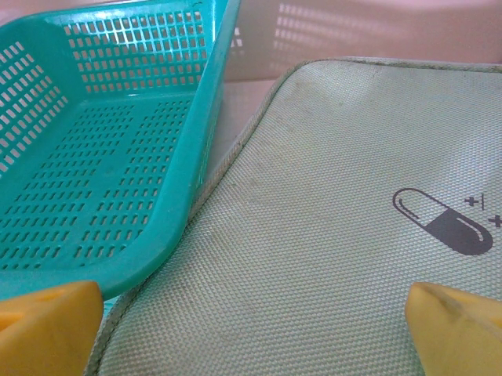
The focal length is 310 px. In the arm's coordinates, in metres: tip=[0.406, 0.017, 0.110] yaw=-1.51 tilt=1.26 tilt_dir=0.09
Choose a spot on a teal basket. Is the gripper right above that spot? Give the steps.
Teal basket: pixel (112, 88)
Spot straight below the gripper: (257, 313)
Error right in the image ≈ -0.189 m
Error up in the image ≈ 0.326 m
Image right, in the arm's axes = (cos(yaw), sin(yaw)) = (cos(-1.51), sin(-1.51)) = (0.061, -0.998)
Image up, in the arm's axes = (-sin(yaw), cos(yaw)) = (0.998, 0.061)
Move = error right × image right + error up × image up = -0.189 × (0.061, -0.998) + 0.326 × (0.998, 0.061) = (0.314, 0.209) m
New position = tip + move = (0.406, 0.017) + (0.314, 0.209) = (0.720, 0.226) m
Distance to move = √(0.314² + 0.209²) = 0.377 m
Lined up (within 0.02 m)? 0.377 ≥ 0.02, so no
